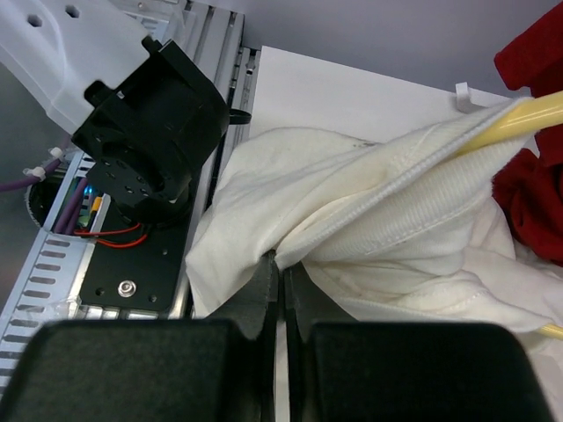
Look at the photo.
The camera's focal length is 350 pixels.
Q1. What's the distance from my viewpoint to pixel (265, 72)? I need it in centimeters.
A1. Approx. 43.1 cm

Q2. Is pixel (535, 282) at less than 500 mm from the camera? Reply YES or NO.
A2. YES

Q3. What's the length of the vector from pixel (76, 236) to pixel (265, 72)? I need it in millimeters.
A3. Approx. 286 mm

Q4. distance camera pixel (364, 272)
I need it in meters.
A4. Approx. 0.153 m

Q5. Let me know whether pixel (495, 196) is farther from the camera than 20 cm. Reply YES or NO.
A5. YES

